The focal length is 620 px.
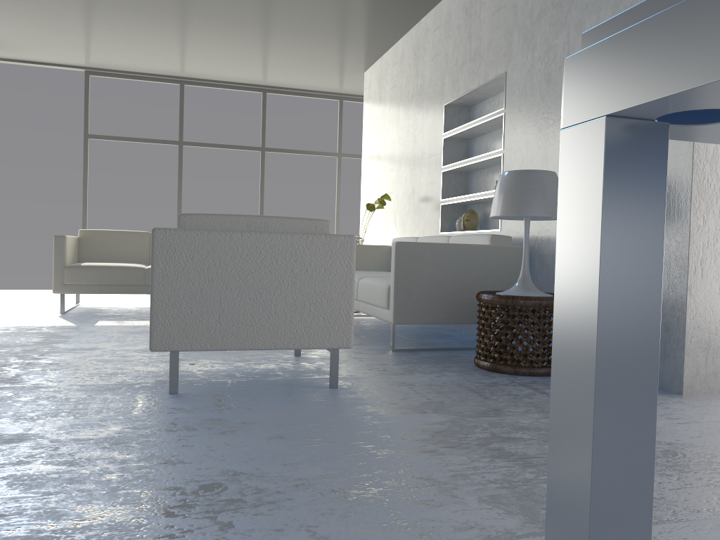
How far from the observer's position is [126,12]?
5.28 meters

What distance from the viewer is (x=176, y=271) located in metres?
2.21

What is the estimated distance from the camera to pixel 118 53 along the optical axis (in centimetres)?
640

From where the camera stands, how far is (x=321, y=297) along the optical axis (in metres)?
2.36

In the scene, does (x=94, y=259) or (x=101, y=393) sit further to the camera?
(x=94, y=259)

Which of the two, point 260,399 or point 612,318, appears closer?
point 612,318

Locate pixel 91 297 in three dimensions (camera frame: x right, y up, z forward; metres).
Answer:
(-2.69, -0.27, 6.26)

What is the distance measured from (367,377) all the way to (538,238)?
142 centimetres

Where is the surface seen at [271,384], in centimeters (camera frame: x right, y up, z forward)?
(-35, -45, 244)

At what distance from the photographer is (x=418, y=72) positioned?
208 inches

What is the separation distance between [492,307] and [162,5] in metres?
3.93

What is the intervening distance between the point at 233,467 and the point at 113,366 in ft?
4.69

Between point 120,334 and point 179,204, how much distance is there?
3867mm

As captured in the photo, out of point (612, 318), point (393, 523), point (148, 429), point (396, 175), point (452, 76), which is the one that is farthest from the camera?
point (396, 175)

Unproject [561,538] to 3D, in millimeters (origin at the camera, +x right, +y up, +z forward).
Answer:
(288, -385, 892)

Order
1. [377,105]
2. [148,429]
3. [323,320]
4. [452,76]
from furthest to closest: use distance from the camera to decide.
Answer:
[377,105] → [452,76] → [323,320] → [148,429]

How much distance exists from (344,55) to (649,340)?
5901 mm

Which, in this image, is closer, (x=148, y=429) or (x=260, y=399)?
(x=148, y=429)

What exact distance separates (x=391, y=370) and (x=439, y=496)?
1.46 m

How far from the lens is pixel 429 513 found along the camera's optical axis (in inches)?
50.0

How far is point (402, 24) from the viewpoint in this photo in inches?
211

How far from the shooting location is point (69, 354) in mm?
2971

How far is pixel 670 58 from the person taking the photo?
71cm
